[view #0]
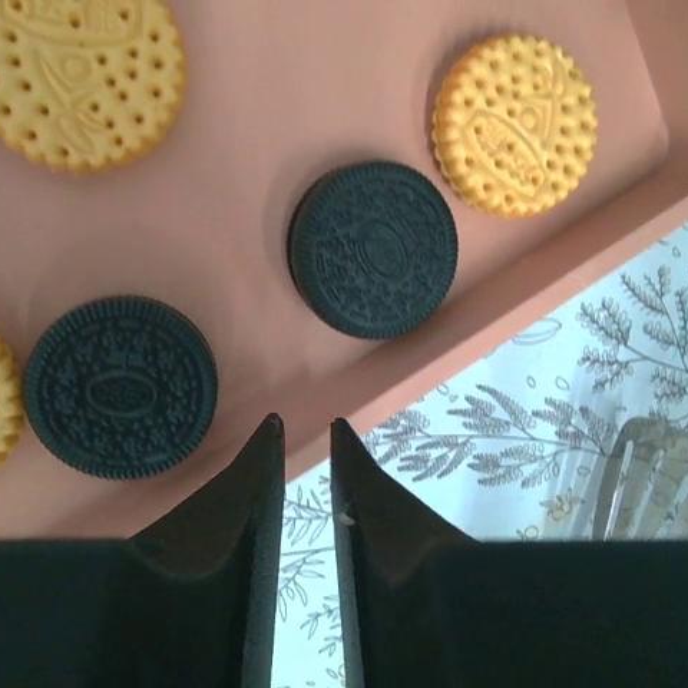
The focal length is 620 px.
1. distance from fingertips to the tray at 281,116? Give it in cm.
about 8.2 centimeters
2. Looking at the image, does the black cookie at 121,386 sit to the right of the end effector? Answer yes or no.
no
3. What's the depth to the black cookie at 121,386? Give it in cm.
about 15.6 centimeters
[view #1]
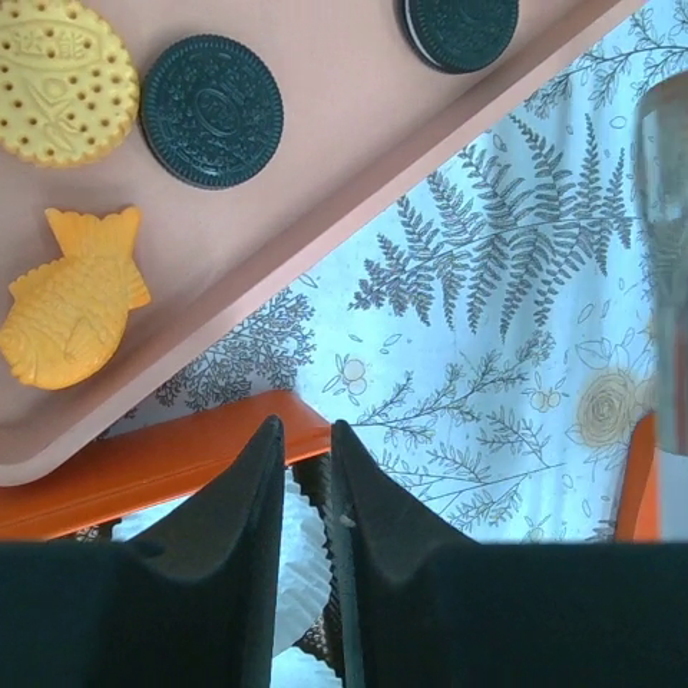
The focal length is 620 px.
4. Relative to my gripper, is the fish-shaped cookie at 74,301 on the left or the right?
left
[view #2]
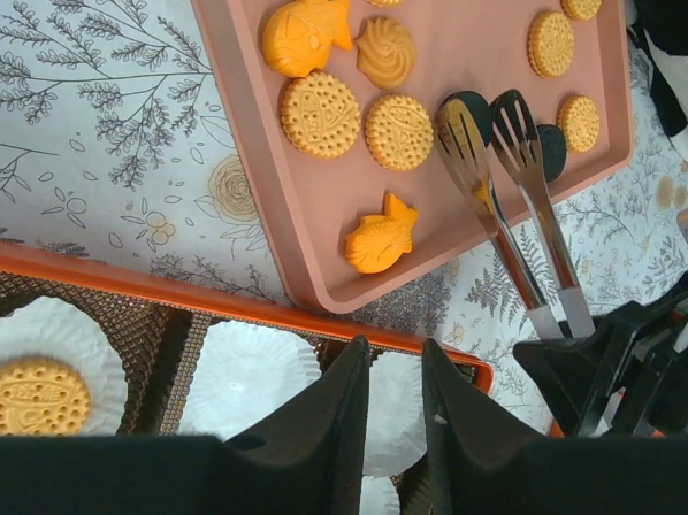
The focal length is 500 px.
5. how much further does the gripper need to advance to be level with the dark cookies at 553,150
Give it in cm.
about 25.7 centimeters
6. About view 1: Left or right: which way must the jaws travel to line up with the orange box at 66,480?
left
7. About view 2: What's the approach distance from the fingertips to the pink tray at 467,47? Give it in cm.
about 27.1 centimeters
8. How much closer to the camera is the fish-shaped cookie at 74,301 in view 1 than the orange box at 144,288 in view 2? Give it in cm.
3.7 centimeters
